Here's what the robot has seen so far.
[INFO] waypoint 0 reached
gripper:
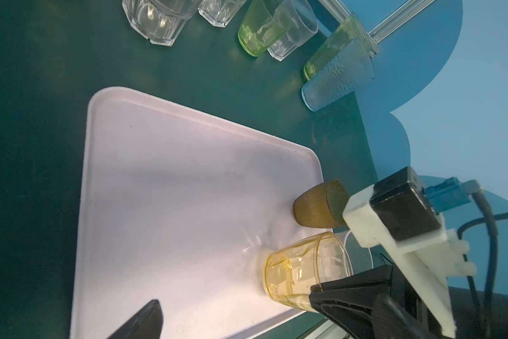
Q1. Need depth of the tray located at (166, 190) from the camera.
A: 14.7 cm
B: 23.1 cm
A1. B

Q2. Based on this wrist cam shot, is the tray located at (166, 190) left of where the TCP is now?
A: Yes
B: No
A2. A

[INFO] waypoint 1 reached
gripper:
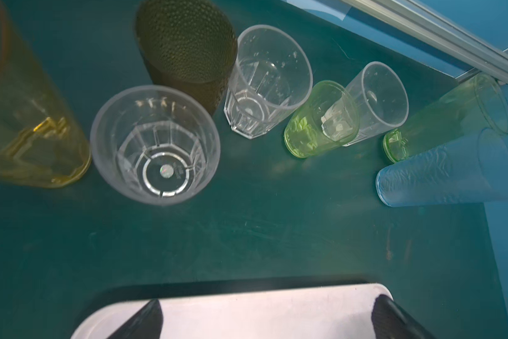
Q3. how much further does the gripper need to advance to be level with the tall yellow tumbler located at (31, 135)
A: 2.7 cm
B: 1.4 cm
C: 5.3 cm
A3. C

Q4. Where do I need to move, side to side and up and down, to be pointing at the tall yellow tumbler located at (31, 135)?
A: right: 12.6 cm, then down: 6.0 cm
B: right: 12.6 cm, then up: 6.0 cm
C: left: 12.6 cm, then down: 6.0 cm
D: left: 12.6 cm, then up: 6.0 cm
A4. D

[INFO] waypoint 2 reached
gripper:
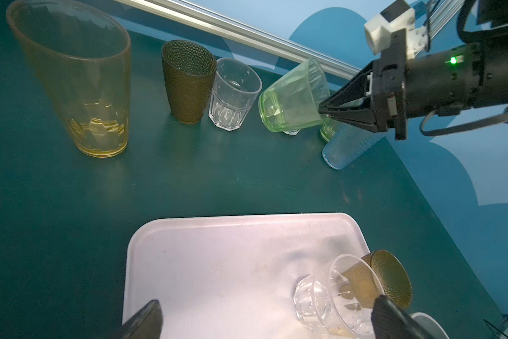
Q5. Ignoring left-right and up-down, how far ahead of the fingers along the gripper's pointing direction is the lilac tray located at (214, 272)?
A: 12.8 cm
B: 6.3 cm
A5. A

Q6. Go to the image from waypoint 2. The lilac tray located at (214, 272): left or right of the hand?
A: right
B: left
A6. B

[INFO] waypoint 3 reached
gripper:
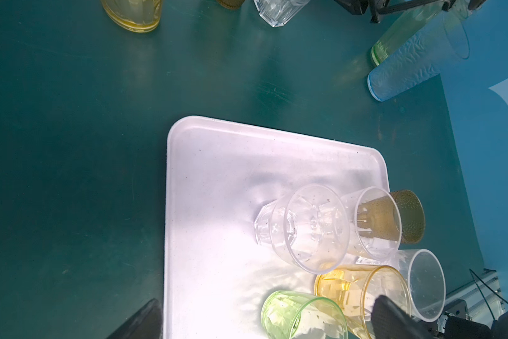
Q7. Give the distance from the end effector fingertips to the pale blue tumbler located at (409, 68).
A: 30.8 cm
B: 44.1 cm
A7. B

